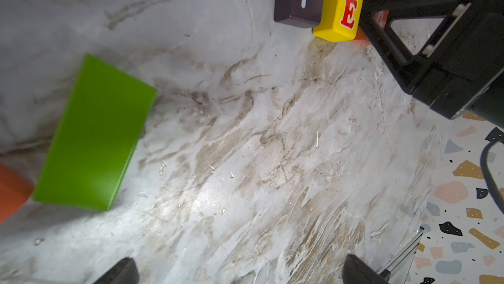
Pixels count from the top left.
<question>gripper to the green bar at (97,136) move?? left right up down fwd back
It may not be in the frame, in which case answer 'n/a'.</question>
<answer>6.1 centimeters left, 5.2 centimeters up and 1.9 centimeters forward to get there.</answer>
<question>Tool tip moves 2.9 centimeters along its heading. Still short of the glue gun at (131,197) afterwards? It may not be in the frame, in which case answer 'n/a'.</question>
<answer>n/a</answer>
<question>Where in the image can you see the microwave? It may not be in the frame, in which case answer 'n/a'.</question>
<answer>n/a</answer>
